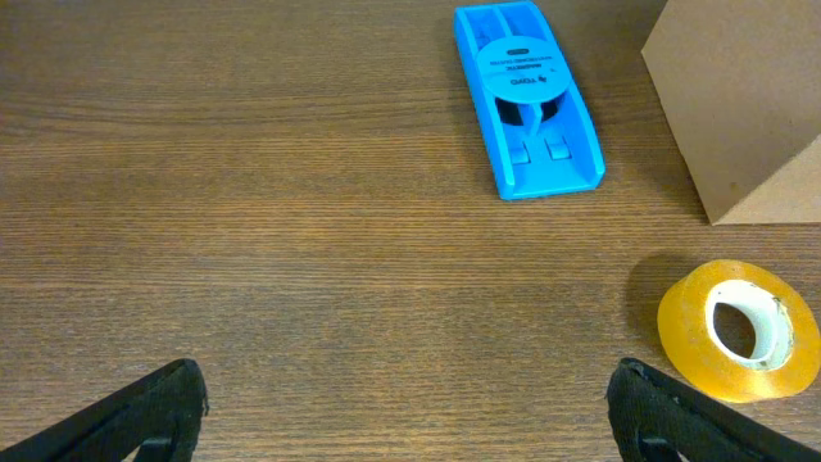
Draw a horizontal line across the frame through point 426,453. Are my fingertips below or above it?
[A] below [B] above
B
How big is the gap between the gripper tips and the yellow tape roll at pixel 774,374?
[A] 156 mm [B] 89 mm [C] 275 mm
A
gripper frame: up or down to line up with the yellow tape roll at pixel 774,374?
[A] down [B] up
A
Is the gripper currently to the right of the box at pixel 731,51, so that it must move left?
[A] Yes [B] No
B
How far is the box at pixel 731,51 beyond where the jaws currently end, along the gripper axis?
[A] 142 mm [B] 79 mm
A
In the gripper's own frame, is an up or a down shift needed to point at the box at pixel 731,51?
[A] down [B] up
B
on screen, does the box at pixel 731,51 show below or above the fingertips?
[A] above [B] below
A
